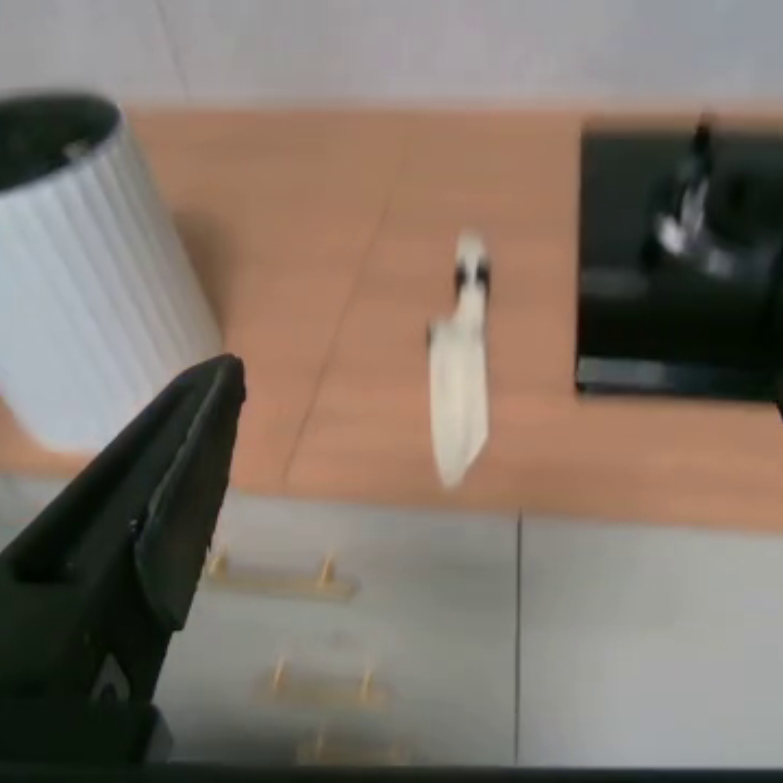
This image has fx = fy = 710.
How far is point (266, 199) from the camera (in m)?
0.717
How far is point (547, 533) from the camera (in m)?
0.465
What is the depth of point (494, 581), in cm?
54.1
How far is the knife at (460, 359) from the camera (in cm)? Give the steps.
True span ≈ 4.2 cm
Opposite edges: (429, 359), (486, 359)
Span in pixels = 486 − 429 = 57 px
Distance = focal length × true span / span in pixels = 710 × 4.2 / 57 = 52.3 cm
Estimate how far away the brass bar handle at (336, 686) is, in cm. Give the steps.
True span ≈ 13.7 cm
Opposite edges: (270, 678), (388, 693)
Span in pixels = √((388 − 270)² + (693 − 678)²) = 119 px
Distance = focal length × true span / span in pixels = 710 × 13.7 / 119 = 81.7 cm
